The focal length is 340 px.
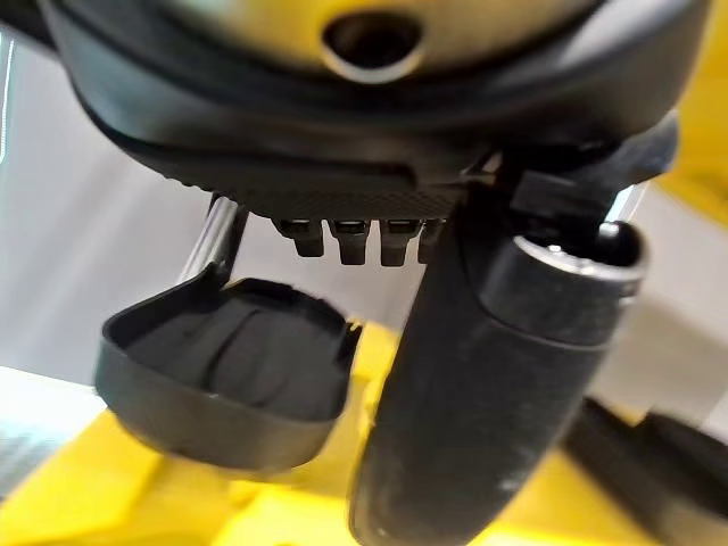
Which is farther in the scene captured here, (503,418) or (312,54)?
(503,418)

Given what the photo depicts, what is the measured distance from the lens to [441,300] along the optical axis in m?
0.064

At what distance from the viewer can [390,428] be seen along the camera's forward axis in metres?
0.078

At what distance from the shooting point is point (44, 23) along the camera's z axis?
0.397 ft

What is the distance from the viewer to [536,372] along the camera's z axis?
0.060 metres

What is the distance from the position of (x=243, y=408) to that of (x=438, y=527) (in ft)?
0.307

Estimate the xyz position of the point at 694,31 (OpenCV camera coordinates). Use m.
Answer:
(0.039, -0.032, 0.042)

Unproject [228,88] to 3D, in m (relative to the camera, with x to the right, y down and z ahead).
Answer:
(-0.019, -0.025, 0.044)

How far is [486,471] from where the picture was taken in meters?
0.073

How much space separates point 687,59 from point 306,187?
0.057 meters

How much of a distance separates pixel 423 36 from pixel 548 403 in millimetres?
61

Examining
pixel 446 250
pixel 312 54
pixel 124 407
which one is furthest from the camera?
pixel 124 407

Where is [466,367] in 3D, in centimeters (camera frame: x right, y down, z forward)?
(1.6, 1.5, 6.3)

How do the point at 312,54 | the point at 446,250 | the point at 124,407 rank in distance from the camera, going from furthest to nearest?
the point at 124,407 > the point at 446,250 > the point at 312,54

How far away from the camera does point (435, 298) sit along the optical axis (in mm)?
66

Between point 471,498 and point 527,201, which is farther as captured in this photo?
point 471,498

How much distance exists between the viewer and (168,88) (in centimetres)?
4.5

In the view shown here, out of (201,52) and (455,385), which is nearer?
(201,52)

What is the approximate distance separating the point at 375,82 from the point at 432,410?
58mm

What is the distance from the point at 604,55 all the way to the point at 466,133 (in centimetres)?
1.8

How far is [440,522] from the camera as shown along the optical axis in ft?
0.265

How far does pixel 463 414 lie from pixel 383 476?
0.030 metres

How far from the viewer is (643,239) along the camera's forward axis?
0.057 metres
